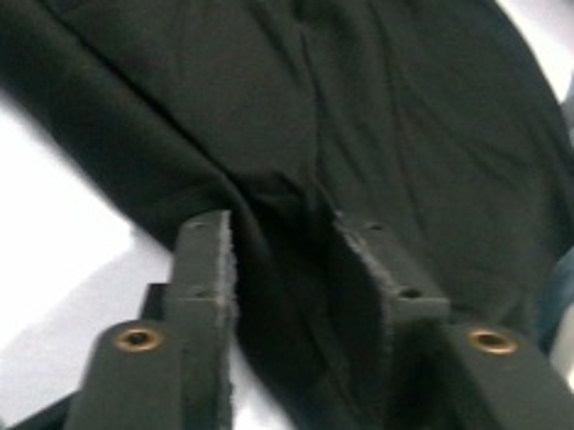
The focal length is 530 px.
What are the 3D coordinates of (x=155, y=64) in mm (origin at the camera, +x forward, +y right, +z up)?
(113, -29, 33)

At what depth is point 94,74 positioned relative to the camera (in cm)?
10.5

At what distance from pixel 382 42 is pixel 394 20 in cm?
1.8

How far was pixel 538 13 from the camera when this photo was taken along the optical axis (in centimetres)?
23.1

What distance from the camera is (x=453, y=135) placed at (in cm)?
16.1

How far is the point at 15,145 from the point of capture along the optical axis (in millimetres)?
100

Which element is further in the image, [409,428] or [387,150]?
[387,150]

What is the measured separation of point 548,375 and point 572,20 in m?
0.230

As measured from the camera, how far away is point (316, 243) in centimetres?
10.2

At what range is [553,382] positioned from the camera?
0.202 feet

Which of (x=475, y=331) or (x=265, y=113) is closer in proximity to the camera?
(x=475, y=331)

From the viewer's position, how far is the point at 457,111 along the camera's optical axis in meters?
0.169

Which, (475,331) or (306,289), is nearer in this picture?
(475,331)

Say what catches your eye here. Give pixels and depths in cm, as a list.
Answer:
- trousers (304, 76): 13.2 cm

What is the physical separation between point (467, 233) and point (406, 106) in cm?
3.8

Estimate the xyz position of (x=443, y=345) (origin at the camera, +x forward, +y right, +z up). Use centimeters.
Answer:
(6.9, 1.9, -1.6)

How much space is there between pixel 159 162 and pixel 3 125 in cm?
3.3

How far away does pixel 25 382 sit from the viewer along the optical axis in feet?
0.283
